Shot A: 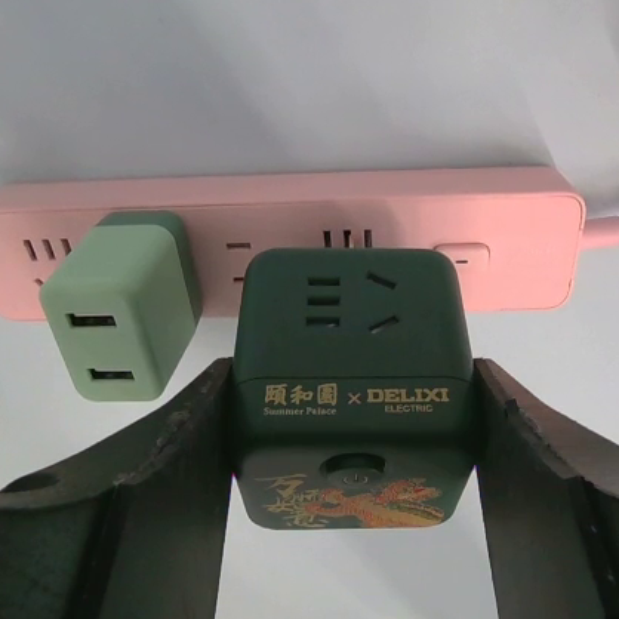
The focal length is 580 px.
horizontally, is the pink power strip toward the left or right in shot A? right
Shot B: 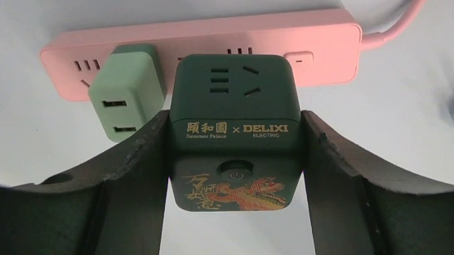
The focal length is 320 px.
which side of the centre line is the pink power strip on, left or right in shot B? right
